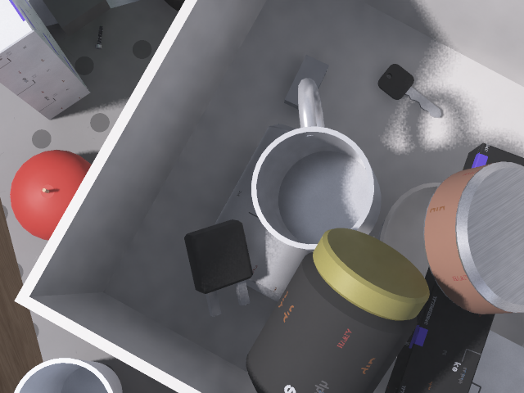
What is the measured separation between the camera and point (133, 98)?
1.565 feet

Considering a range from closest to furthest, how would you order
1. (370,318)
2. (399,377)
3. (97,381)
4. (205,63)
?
(370,318) → (399,377) → (205,63) → (97,381)

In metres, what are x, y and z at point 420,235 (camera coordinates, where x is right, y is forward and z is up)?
(0.115, 0.663, -0.028)

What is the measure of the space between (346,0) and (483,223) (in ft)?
0.887

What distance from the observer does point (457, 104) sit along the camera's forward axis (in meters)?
0.696

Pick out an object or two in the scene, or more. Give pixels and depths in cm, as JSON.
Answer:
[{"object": "can", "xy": [479, 238], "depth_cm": 49.4}, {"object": "plug", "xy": [219, 261], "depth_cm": 58.6}]

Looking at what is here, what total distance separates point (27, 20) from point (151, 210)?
201mm

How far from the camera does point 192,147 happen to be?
2.276ft

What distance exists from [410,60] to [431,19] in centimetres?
4.4

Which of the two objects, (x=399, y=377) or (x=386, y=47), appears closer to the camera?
(x=399, y=377)

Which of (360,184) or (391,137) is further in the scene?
(391,137)

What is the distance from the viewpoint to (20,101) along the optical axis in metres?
0.700

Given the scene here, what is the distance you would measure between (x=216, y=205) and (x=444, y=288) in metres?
0.228

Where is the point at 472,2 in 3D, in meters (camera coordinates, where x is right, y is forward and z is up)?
(0.137, 0.598, 0.127)

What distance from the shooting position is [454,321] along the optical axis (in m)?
0.552

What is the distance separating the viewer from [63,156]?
0.646 metres

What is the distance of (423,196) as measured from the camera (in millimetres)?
648

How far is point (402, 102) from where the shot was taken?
2.286 feet
